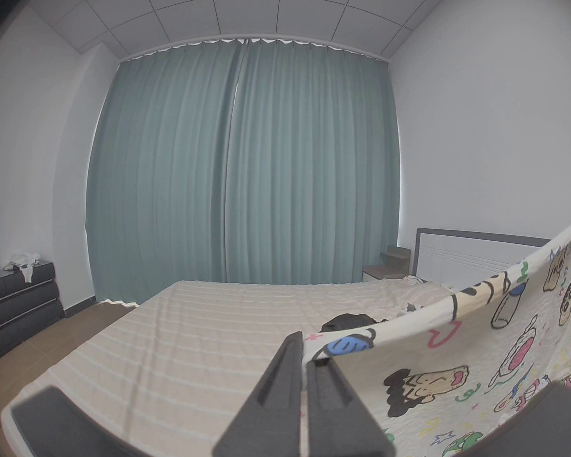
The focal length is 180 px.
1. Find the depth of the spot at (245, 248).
approx. 60.0 in
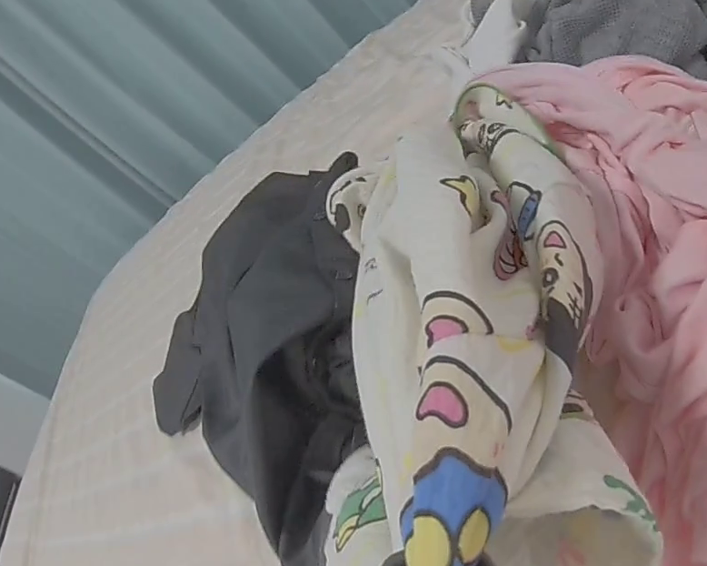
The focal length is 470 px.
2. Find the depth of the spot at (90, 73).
approx. 49.8 in
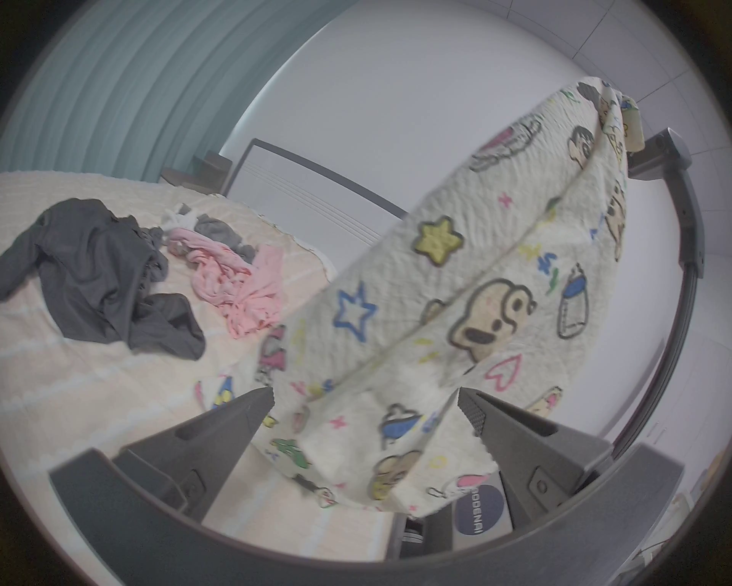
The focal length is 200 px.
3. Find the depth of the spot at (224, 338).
approx. 11.8 in
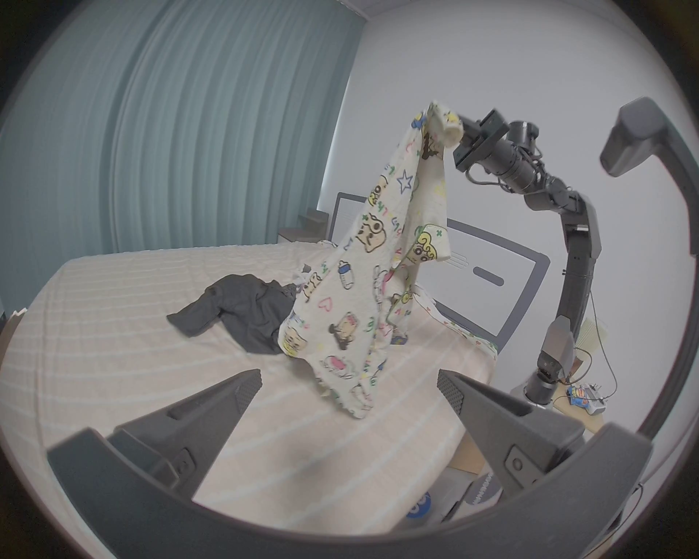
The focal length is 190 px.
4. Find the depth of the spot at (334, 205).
approx. 61.9 in
